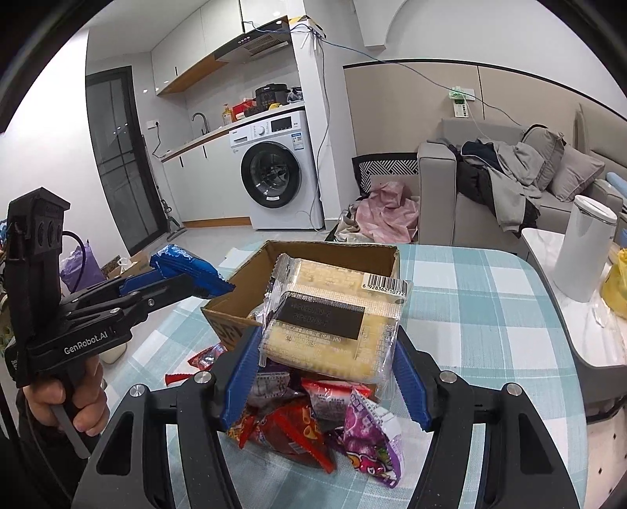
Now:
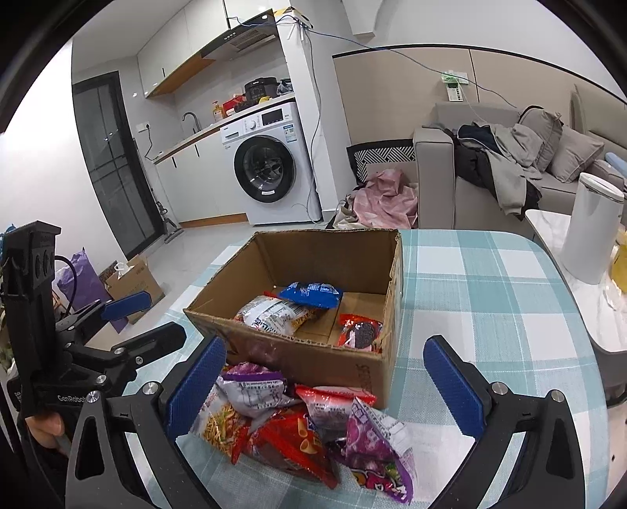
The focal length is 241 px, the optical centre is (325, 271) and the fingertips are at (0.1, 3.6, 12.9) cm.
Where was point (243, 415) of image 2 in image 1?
[250, 405]
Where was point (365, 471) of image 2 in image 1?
[359, 455]
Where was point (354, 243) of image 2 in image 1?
[357, 256]
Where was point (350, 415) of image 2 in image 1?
[349, 404]
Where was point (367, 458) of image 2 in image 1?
[362, 443]
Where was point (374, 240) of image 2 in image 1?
[375, 255]
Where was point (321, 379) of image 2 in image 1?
[324, 373]
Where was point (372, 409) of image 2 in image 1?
[368, 400]
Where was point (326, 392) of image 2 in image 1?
[328, 385]
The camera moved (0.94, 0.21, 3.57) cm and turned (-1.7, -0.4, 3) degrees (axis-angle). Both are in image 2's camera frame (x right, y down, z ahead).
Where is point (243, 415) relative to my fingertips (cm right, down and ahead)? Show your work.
Match in image 1: (250, 405)
Lens distortion: too large to triangulate
Estimated depth ≈ 20.8 cm
Right of the camera ≈ -8.5 cm
Down from the camera ≈ 15.0 cm
Offset = (right, down, depth) − fingertips = (-8.5, 15.0, 20.8) − (0.1, 3.6, 12.9) = (-8.6, 11.4, 7.9) cm
Between the fingers? no
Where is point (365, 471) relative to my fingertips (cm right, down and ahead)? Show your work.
Match in image 1: (359, 455)
Lens distortion: too large to triangulate
Estimated depth ≈ 13.8 cm
Right of the camera ≈ 3.2 cm
Down from the camera ≈ 15.8 cm
Offset = (right, down, depth) − fingertips = (3.2, 15.8, 13.8) − (0.1, 3.6, 12.9) = (3.1, 12.2, 0.9) cm
Between the fingers? no
